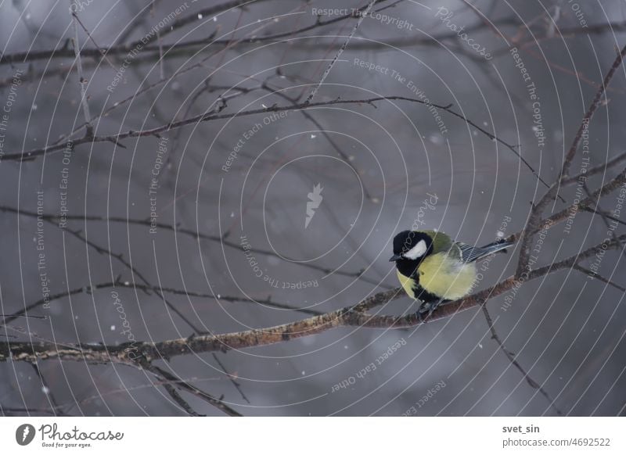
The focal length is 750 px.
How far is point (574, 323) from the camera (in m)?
0.684
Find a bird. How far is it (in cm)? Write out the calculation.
Pixel: (437, 266)
Edges: (397, 270), (512, 243)
Size in pixels = √((512 − 397)² + (270 − 243)²) = 118 px
Actual size ≈ 10.3 cm
Depth = focal length × actual size / size in pixels = 750 × 10.3 / 118 = 65.5 cm
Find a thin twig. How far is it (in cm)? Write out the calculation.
Pixel: (515, 361)
Edges: (481, 306), (559, 414)
Size in pixels = √((559 − 481)² + (414 − 306)²) = 133 px
Actual size ≈ 11.9 cm
Depth = focal length × actual size / size in pixels = 750 × 11.9 / 133 = 67.1 cm
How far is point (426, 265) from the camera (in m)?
0.650
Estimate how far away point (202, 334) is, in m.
0.668
